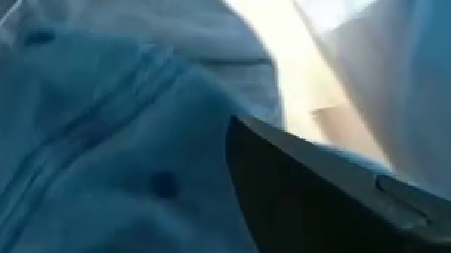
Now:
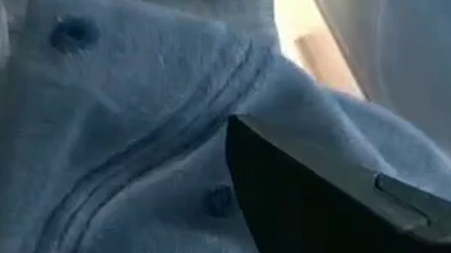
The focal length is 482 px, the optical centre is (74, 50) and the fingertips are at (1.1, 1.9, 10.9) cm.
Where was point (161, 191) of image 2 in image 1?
[118, 163]
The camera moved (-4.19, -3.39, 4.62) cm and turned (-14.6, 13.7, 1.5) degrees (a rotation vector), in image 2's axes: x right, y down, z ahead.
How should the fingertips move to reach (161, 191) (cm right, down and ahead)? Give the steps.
Match in image 1: (118, 163)
Lens distortion: small
Corrected for the turn = (118, 163) rotated by (14.6, -13.7, -1.5) degrees = (3, 38)
Disparity in x = 3 - 161 = -158 px
Pixels from centre = 3 - 74 = -71 px
Depth = (focal length * move right - pixels from centre * move ahead) / disparity = (482 * (-4.19) - (-71) * 4.62) / (-158) = (-2019.58 - (-328.02)) / (-158) = -1691.56 / (-158) = 10.7 cm
Right of the camera = (x - centre x) * depth / focal length = (161 - 74) * 10.7 / 482 = 1.9 cm
Down from the camera = (y - centre y) * depth / focal length = (191 - 50) * 10.7 / 482 = 3.1 cm
Offset = (right, down, depth) - fingertips = (1.9, 3.1, 10.7) - (1.1, 1.9, 10.9) = (0.8, 1.2, -0.2) cm
Would the fingertips close on that exact spot? maybe
